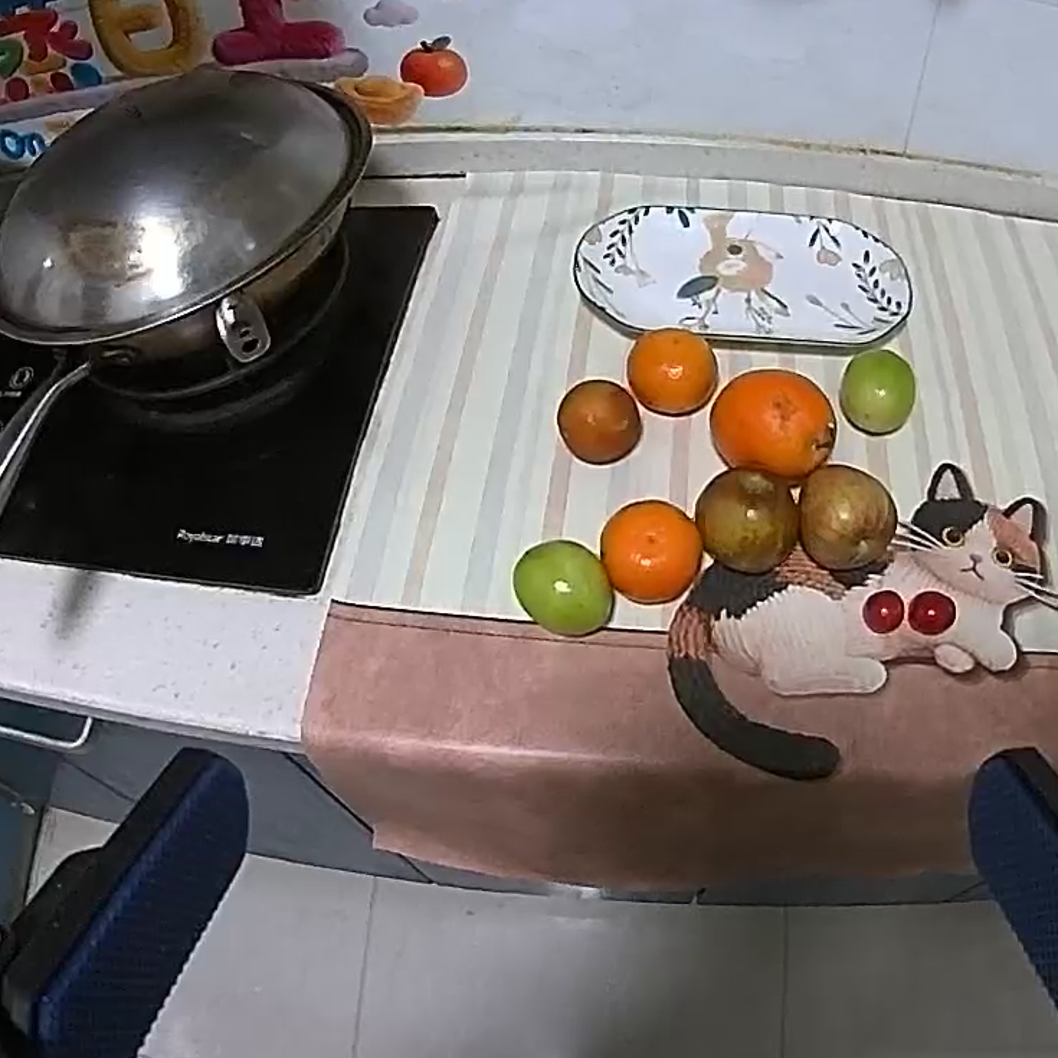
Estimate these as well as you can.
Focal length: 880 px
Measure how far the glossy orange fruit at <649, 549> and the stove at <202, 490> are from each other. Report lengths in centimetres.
33.3 cm
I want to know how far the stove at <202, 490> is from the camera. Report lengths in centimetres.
60.1 cm
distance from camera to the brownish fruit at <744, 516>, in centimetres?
53.2 cm
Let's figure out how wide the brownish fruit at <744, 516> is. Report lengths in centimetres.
6.4 cm
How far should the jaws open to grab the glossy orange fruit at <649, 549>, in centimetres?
6.2 cm
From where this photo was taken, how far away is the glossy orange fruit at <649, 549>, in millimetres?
529 mm
